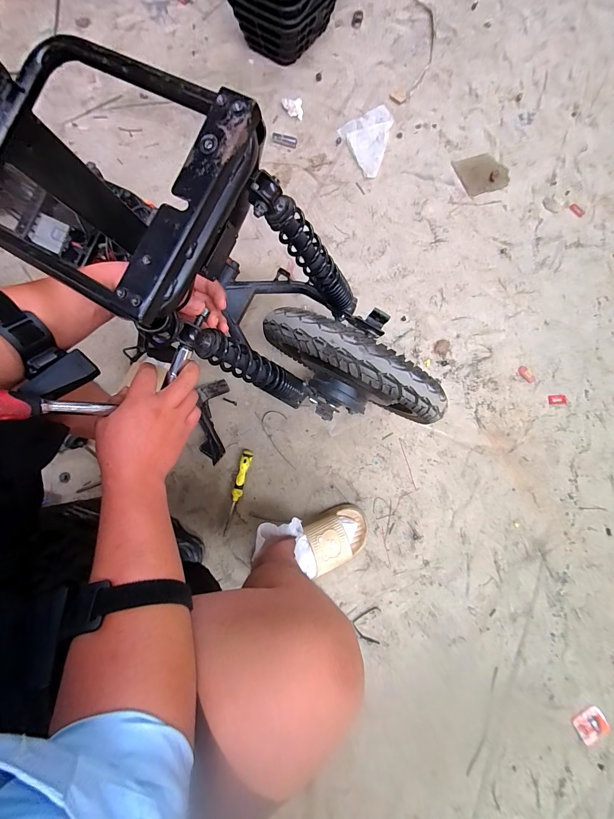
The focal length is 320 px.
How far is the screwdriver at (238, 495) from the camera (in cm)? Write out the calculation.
Edge pixels: (246, 449), (224, 535)
Actual size across the line of sight ≈ 22.2 cm
Apparent size = sqrt((246 - 224)^2 + (535 - 449)^2) = 89 px
Distance from the camera = focal length * actual size / apparent size = 320 * 22.2 / 89 = 79.8 cm
